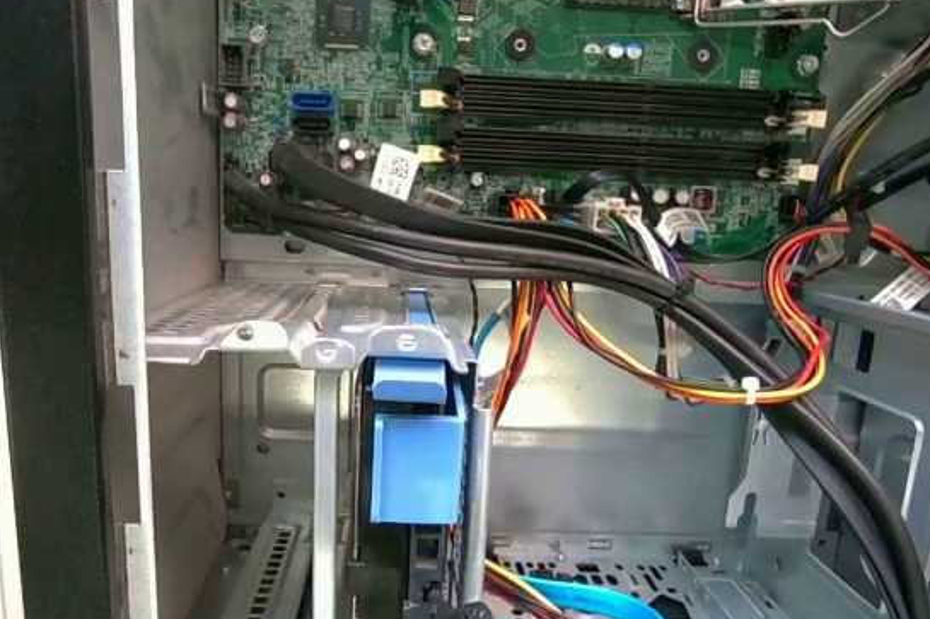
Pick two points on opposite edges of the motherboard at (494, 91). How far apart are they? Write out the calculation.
Real size ≈ 24.3 cm
Endpoints: (222, 91), (816, 91)
Size in the image = 816 − 222 = 594 px
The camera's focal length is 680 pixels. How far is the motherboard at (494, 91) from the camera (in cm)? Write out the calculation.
Depth = focal length × real size / size in the image = 680 × 24.3 / 594 = 27.8 cm
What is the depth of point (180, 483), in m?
0.247
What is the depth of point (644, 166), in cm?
27.8
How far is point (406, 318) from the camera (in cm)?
18.5
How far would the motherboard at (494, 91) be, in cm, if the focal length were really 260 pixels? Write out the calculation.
Depth = focal length × real size / size in the image = 260 × 24.3 / 594 = 10.6 cm
